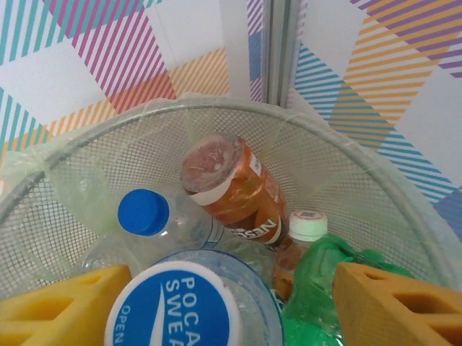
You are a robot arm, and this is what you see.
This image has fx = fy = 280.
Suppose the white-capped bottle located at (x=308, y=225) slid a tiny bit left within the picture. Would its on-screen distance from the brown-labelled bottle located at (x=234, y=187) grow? No
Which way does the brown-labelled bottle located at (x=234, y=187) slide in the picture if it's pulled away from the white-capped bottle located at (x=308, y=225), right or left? Left
